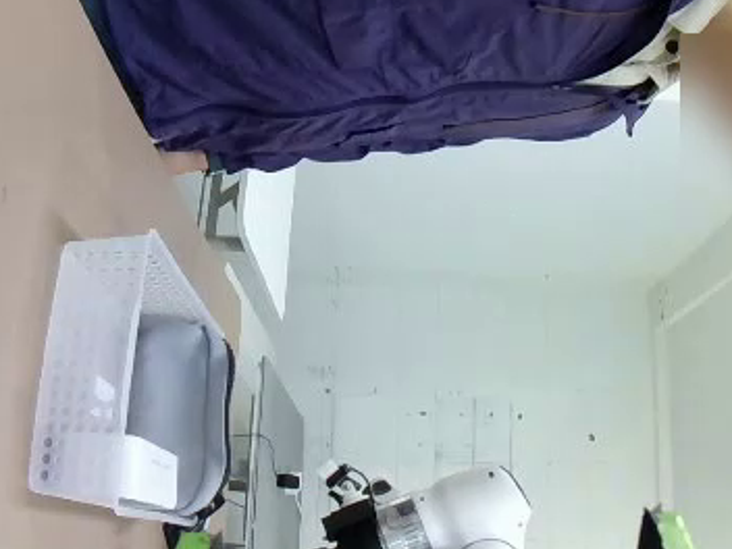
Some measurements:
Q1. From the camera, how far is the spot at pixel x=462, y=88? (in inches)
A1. 32.2

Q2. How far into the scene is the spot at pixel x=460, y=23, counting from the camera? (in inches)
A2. 28.8

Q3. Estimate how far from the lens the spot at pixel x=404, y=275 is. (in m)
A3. 4.013

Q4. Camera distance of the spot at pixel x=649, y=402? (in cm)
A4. 369.8

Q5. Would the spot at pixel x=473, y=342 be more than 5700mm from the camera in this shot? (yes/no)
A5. no

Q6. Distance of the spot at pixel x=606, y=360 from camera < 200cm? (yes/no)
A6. no

